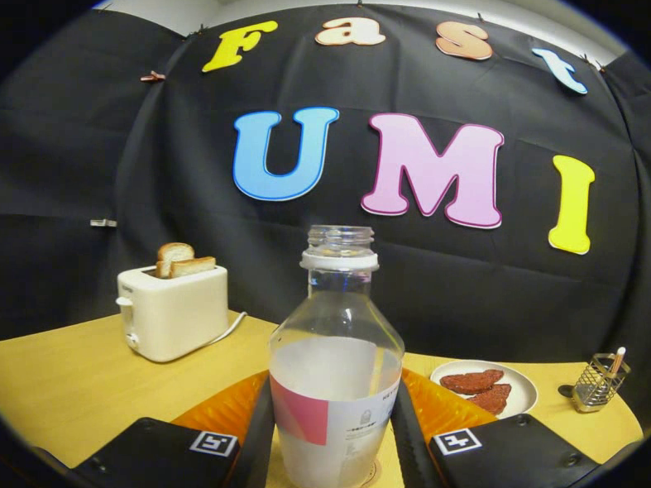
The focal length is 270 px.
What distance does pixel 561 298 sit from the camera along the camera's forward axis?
48.3 centimetres

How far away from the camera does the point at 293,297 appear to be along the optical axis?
27.28 inches

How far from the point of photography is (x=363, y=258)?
103mm

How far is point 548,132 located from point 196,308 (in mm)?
960

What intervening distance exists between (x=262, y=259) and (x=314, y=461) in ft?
2.143

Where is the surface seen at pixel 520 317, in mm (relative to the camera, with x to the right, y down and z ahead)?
(481, 200, 519)

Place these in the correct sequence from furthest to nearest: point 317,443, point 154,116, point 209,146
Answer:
point 154,116
point 209,146
point 317,443

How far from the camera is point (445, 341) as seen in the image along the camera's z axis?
57.7cm

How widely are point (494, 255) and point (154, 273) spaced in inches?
28.31

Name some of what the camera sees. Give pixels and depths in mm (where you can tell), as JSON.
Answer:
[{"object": "small wire holder", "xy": [598, 381]}, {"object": "wooden table", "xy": [65, 381]}, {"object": "clear plastic bottle", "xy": [336, 341]}, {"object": "white plate", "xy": [522, 385], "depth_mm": 310}, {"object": "white toaster", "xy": [173, 311], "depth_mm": 381}, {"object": "thin round wooden coaster", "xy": [374, 475]}]

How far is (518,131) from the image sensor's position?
51.2 centimetres

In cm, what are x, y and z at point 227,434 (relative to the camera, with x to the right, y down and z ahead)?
(-3.8, 8.0, 7.1)

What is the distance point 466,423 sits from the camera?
0.232 feet

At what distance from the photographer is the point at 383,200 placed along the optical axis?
2.030ft

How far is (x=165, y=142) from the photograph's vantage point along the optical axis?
2.800ft

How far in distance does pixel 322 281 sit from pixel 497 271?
595mm

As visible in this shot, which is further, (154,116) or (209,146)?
(154,116)

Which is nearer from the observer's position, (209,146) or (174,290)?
(174,290)
